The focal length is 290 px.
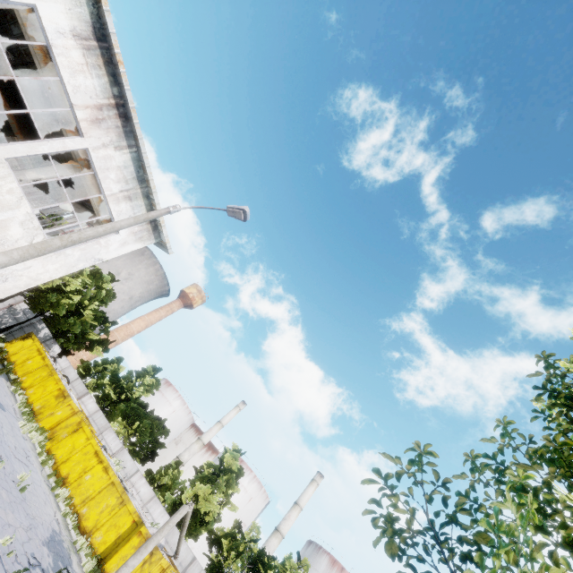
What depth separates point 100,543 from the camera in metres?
15.8

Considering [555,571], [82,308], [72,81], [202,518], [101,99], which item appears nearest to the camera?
[555,571]

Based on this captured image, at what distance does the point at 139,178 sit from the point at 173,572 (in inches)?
850

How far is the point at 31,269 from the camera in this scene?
1151cm

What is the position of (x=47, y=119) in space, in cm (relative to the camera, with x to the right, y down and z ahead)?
(-1634, -1144, 1962)

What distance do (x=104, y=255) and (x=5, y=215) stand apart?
3.62m

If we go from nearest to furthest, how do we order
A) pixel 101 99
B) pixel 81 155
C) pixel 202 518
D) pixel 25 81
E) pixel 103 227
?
pixel 103 227 < pixel 101 99 < pixel 81 155 < pixel 25 81 < pixel 202 518

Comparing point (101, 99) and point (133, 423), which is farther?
point (133, 423)

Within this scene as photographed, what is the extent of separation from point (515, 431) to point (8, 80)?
33.9 m

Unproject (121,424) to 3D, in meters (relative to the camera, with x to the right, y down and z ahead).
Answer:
(-18.15, 15.20, 31.48)

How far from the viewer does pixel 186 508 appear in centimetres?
1482

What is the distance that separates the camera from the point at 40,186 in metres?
21.9

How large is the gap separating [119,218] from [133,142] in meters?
3.40

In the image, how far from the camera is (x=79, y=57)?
33.3ft

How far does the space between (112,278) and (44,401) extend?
1443 cm

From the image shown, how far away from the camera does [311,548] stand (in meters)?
45.3

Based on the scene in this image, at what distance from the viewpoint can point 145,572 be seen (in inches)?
583

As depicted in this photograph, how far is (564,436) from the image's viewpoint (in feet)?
16.6

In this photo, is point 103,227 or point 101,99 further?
point 101,99

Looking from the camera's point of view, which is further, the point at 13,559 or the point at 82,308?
the point at 82,308

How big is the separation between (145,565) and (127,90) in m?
22.7

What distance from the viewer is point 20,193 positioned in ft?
34.1

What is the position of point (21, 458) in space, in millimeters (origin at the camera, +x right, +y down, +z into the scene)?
(-13678, 8911, 14812)
